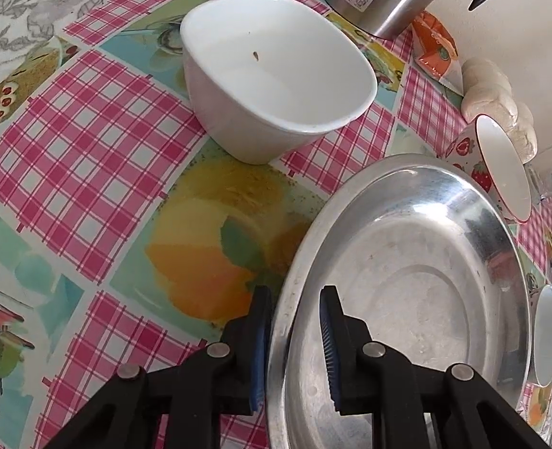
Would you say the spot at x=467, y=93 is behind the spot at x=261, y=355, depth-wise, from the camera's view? Yes
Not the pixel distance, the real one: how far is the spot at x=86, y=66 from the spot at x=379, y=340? About 26 centimetres
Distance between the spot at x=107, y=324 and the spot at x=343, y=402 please About 12 centimetres
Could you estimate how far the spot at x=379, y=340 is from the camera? About 15 centimetres
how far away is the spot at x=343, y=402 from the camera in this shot About 7 centimetres
